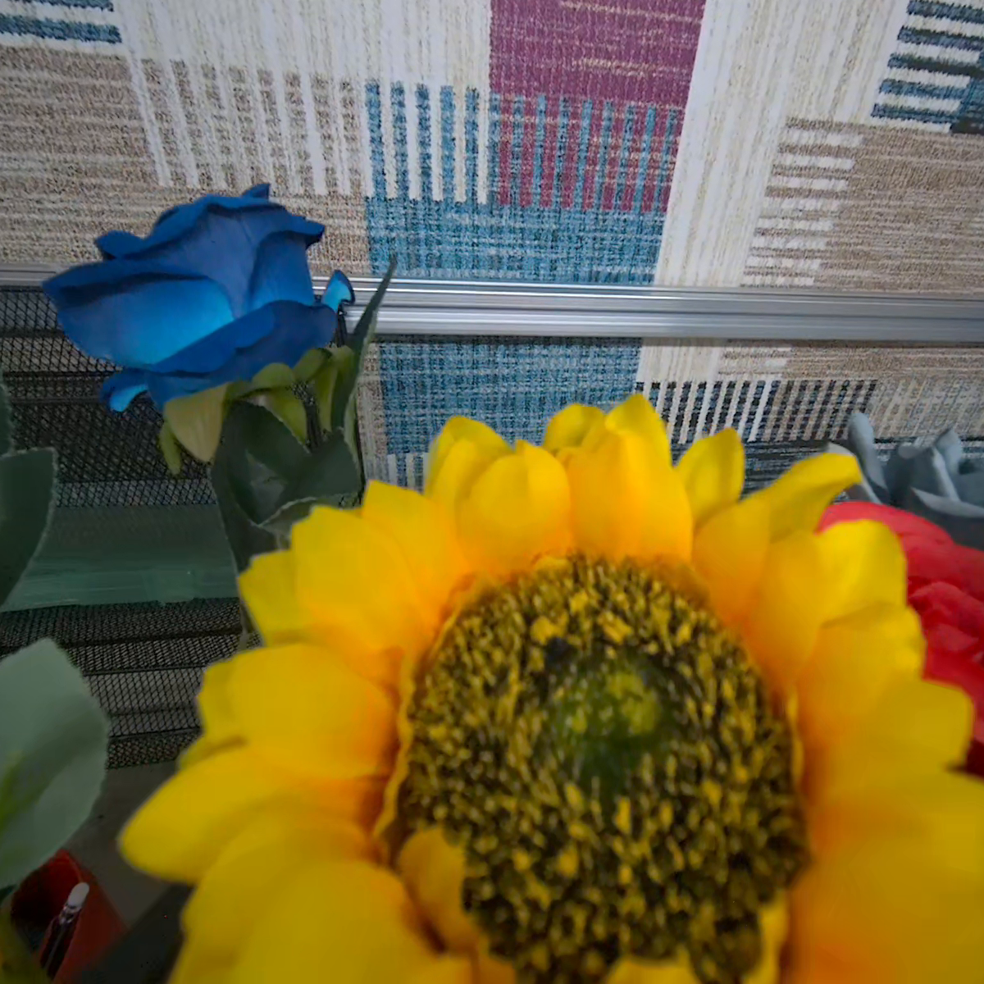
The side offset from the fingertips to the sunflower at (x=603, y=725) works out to 0.6 cm to the right.
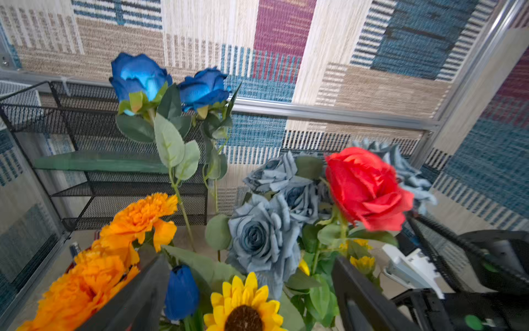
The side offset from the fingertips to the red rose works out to 9.5 cm to the right.
